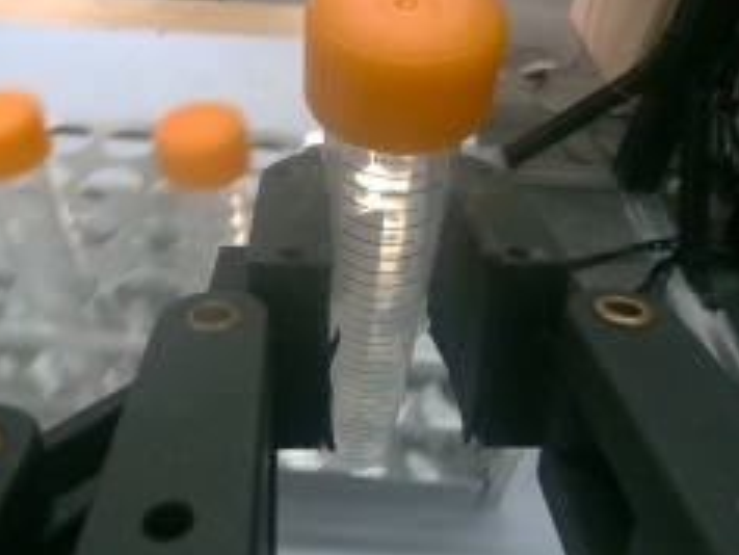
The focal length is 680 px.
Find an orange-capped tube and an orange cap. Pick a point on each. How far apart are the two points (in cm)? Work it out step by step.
Orange-capped tube: pixel (406, 17), depth ≈ 5.9 cm
Orange cap: pixel (201, 135), depth ≈ 14.7 cm
Offset across the image ≈ 3.5 cm
Depth offset = 14.7 − 5.9 = 8.8 cm
Total distance = √(offset across the image² + depth offset²) = √(3.5² + 8.8²) = 9.5 cm
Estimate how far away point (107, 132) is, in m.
0.244
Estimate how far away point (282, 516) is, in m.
0.216
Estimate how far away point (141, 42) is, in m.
0.451
